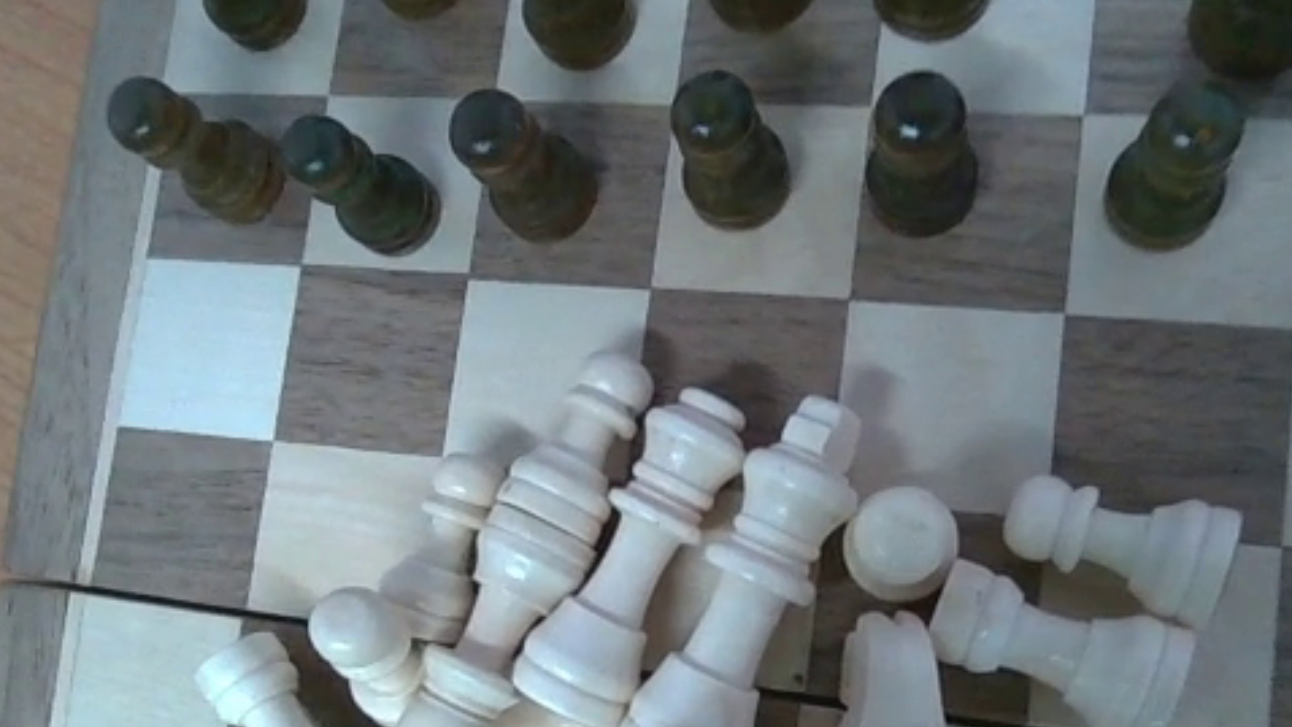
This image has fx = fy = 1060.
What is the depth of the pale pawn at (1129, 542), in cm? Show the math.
True size ≈ 2.7 cm
Edge pixels: (1012, 508), (1227, 572)
Size in the image = √((1227 − 1012)² + (572 − 508)²) = 224 px
Depth = focal length × true size / size in the image = 1060 × 2.7 / 224 = 12.8 cm
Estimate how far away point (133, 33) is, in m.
0.189
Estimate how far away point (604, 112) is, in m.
0.168
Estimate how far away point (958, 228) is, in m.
0.154
